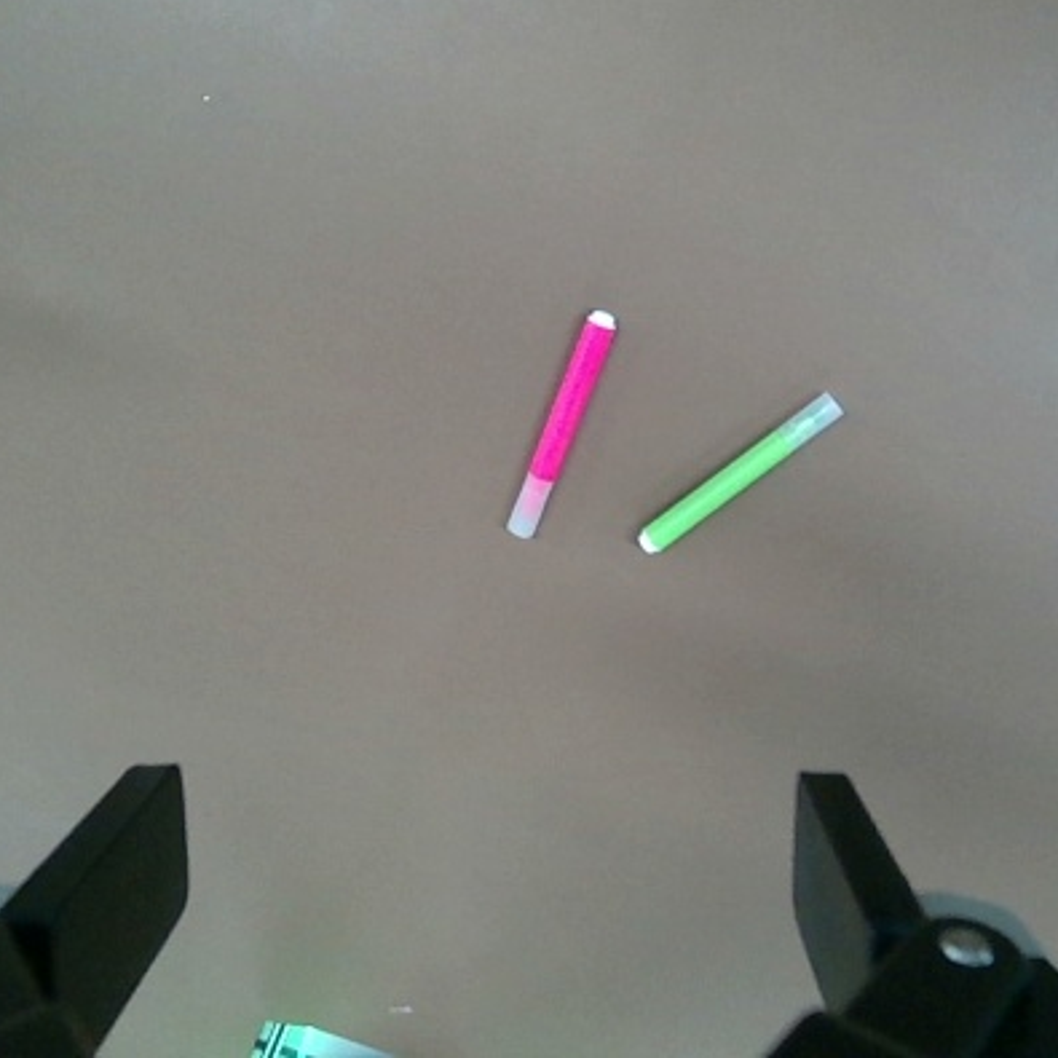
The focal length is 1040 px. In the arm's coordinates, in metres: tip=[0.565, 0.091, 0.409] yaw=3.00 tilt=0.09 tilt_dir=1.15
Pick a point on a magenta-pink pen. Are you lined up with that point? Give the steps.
Magenta-pink pen: pixel (593, 349)
Where the gripper would land: (563, 376)
Error right in the picture ≈ 0.016 m
Error up in the picture ≈ 0.014 m
Picture right, in the arm's axes = (cos(yaw), sin(yaw)) = (cos(3.00), sin(3.00)) = (-0.990, 0.141)
Picture up, in the arm's axes = (-sin(yaw), cos(yaw)) = (-0.141, -0.990)
Move = error right × picture right + error up × picture up = 0.016 × (-0.990, 0.141) + 0.014 × (-0.141, -0.990) = (-0.018, -0.012) m
New position = tip + move = (0.565, 0.091) + (-0.018, -0.012) = (0.547, 0.079) m
Distance to move = √((-0.018)² + (-0.012)²) = 0.022 m
Lined up (within 0.02 m)? 0.022 ≥ 0.02, so no
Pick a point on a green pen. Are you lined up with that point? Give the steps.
Green pen: pixel (770, 454)
Where the gripper would land: (563, 376)
Error right in the picture ≈ 0.111 m
Error up in the picture ≈ -0.044 m
Picture right, in the arm's axes = (cos(yaw), sin(yaw)) = (cos(3.00), sin(3.00)) = (-0.990, 0.141)
Picture up, in the arm's axes = (-sin(yaw), cos(yaw)) = (-0.141, -0.990)
Move = error right × picture right + error up × picture up = 0.111 × (-0.990, 0.141) + (-0.044) × (-0.141, -0.990) = (-0.104, 0.059) m
New position = tip + move = (0.565, 0.091) + (-0.104, 0.059) = (0.461, 0.150) m
Distance to move = √((-0.104)² + 0.059²) = 0.120 m
Lined up (within 0.02 m)? 0.120 ≥ 0.02, so no
